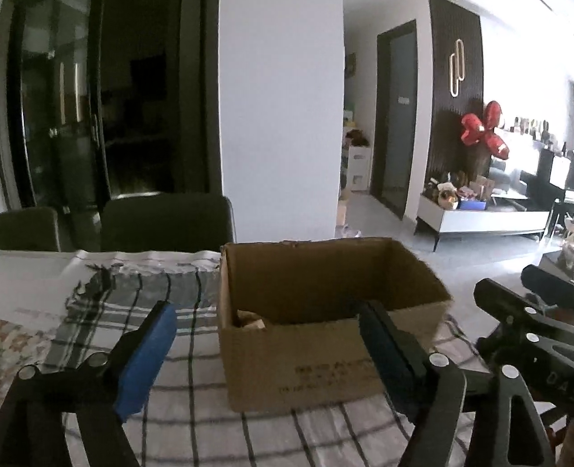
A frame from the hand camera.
- checked tablecloth position in the image: (x=225, y=443)
- camera-to-open cardboard box at (x=329, y=357) distance (millimetres): 237
